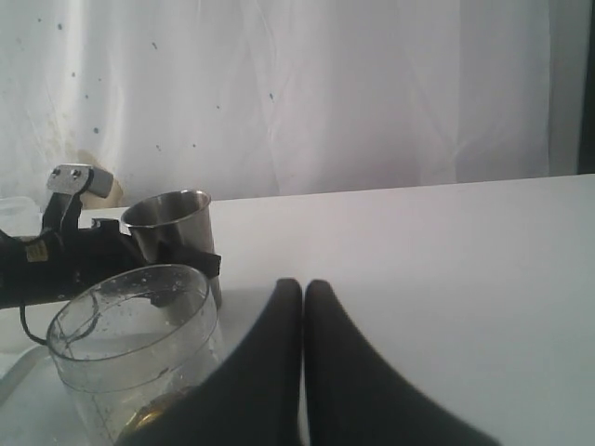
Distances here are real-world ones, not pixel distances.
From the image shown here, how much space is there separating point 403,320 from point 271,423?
392 mm

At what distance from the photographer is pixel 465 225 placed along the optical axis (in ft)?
1.969

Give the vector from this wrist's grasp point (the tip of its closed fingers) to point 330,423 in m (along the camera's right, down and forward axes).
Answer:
(0.003, -0.004, -0.058)

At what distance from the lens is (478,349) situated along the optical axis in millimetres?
378

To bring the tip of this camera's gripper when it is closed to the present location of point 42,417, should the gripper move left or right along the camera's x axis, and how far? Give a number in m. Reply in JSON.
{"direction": "left", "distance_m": 0.210}

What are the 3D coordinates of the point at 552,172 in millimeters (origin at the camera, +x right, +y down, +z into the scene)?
(459, -56, 828)

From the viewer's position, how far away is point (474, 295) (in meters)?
0.450

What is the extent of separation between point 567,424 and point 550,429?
0.012 meters

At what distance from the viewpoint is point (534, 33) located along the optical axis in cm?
74.9

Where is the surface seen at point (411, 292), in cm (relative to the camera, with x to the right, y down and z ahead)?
(11.8, 9.1, 47.1)

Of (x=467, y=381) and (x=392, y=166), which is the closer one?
(x=467, y=381)

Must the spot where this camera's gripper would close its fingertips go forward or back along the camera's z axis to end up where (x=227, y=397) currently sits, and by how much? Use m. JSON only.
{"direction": "back", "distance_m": 0.053}

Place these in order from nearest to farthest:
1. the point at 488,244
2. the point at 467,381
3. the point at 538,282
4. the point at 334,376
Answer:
the point at 334,376 → the point at 467,381 → the point at 538,282 → the point at 488,244

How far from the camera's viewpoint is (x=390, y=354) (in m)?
0.389

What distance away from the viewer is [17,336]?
501 millimetres

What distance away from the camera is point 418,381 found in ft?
1.165

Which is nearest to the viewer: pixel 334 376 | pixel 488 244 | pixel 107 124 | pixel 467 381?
pixel 334 376

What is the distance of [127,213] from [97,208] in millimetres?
552

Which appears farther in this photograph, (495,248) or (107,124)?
(107,124)

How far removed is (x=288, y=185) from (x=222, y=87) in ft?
0.732

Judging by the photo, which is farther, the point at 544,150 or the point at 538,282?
the point at 544,150

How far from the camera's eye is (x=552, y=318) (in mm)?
401

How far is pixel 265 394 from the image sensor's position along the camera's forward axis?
0.068m

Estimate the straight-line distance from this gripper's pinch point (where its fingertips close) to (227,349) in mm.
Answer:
332

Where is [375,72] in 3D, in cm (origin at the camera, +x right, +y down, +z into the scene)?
(13.7, -22.8, 80.2)

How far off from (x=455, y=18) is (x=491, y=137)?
0.704 ft

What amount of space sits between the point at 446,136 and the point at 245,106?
0.371 metres
